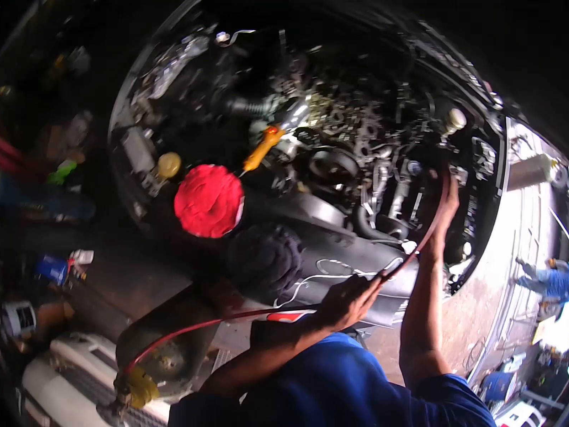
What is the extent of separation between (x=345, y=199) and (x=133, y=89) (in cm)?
85.7

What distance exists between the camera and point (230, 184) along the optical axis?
538 millimetres

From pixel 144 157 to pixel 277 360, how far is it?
0.652 meters

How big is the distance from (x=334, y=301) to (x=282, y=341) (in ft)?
0.430

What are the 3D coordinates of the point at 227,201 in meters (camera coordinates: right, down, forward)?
(-0.145, -0.031, 0.546)

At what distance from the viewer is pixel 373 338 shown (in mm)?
1553

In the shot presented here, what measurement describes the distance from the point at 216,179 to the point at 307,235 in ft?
0.907

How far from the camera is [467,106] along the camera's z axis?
56.6cm

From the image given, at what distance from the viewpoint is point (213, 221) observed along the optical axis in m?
0.556

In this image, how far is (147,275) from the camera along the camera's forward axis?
1349 mm

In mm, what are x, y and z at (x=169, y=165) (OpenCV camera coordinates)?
(-326, -137, 555)

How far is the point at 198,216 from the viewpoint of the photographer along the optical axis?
55.5cm

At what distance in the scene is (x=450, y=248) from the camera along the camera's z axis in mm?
645

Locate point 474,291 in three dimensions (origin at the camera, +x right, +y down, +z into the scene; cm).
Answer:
(222.9, 90.3, 173.0)

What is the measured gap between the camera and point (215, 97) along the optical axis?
54.3cm

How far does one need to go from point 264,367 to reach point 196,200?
431mm

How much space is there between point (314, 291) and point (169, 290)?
4.031 ft

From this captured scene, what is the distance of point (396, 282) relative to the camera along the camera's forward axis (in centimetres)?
59.1
